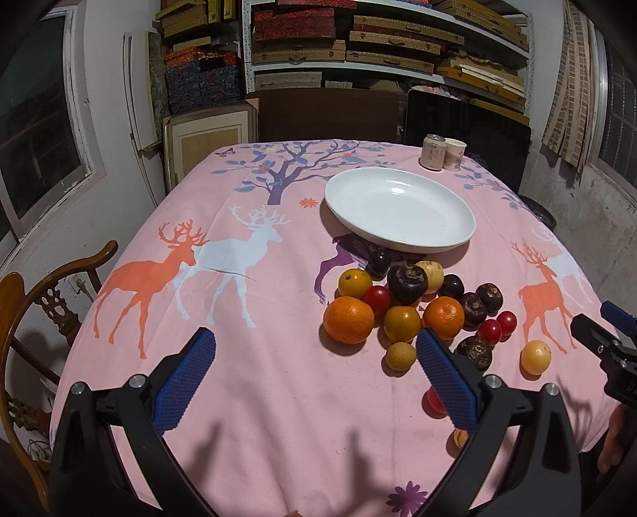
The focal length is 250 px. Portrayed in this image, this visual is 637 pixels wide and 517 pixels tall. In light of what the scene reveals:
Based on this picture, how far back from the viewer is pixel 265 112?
123.2 centimetres

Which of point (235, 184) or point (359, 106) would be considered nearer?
point (235, 184)

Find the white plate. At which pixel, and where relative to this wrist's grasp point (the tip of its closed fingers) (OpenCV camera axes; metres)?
(400,209), offset (0.149, -0.126, 0.271)

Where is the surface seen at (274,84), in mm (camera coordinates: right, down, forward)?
(-245, -1062, 1173)

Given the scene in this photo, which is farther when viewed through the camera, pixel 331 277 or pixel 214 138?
pixel 214 138

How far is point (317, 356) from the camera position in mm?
218

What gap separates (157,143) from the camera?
1.227m

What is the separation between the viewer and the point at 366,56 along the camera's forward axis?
0.998 m

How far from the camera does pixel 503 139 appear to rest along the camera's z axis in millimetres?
1111

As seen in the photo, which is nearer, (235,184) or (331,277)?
(331,277)

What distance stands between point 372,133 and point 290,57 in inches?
26.66

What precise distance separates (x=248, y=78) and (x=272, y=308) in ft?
4.853

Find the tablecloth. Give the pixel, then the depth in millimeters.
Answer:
(247,398), 183 millimeters

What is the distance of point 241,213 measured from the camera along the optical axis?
15.49 inches

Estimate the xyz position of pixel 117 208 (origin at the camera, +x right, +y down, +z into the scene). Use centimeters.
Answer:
(-111.3, -30.1, 102.4)

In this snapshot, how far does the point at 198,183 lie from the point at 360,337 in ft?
1.551

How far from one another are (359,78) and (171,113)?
4.196 ft

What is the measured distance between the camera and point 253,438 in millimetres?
156

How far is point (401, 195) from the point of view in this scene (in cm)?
44.0
